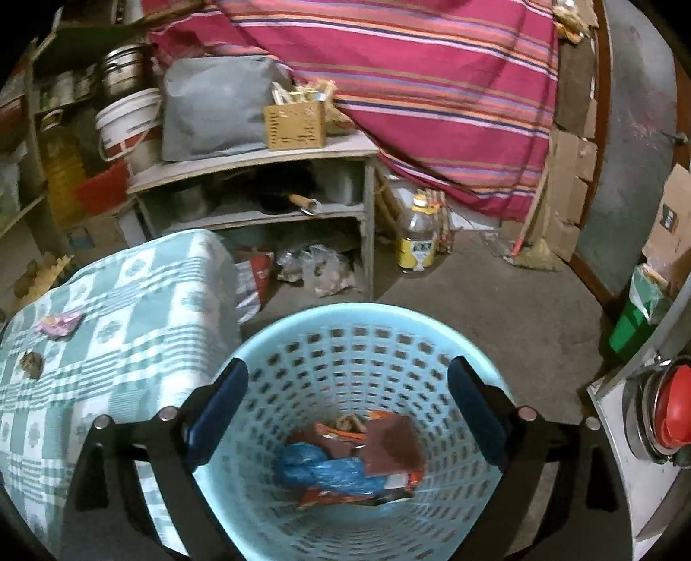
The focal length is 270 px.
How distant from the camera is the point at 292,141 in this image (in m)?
0.63

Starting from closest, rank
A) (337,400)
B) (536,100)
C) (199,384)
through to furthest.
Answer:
(199,384)
(337,400)
(536,100)

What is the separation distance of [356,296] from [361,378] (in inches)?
27.18

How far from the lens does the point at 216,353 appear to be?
0.27m

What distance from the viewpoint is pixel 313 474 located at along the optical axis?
23.7cm

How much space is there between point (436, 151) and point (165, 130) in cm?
107.4

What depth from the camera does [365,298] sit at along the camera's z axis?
3.214ft

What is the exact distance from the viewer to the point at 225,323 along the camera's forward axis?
0.34 m

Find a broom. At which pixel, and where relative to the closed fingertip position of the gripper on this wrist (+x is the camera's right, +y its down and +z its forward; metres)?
(535, 250), offset (0.974, -0.206, 0.982)

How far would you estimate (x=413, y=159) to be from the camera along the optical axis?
1.00m

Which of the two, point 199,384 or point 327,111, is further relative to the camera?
point 327,111

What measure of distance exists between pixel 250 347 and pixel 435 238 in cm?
94.7

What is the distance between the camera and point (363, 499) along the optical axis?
0.835 ft

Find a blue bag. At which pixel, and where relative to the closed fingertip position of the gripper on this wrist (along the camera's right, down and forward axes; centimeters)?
(328, 472), offset (-2.1, 17.3, 11.0)

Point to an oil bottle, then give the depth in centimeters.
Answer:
(416,241), 98.1 centimeters

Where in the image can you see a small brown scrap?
[31,364]

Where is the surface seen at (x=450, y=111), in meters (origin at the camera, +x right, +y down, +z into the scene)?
(0.418, -0.689, 0.844)

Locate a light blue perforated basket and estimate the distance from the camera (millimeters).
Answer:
[367,345], 281 millimeters

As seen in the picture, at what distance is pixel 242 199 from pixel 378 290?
623mm

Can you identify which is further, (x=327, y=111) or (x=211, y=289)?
(x=327, y=111)

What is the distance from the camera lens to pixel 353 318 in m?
0.26

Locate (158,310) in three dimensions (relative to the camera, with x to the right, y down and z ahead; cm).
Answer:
(-24.7, 3.6, 28.5)
